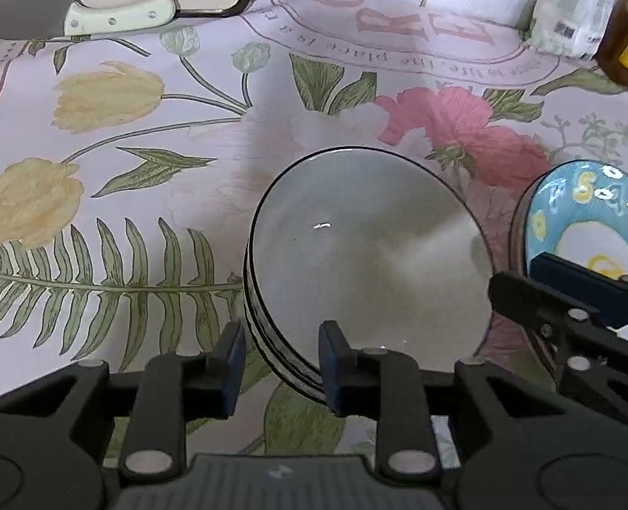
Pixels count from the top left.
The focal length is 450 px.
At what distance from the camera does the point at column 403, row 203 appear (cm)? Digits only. 19.0
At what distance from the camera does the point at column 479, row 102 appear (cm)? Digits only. 38.5
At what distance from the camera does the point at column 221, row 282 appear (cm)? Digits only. 28.4
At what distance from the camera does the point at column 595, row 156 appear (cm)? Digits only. 38.4
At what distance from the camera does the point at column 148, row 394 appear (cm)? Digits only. 7.9
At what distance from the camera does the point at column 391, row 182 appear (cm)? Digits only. 19.2
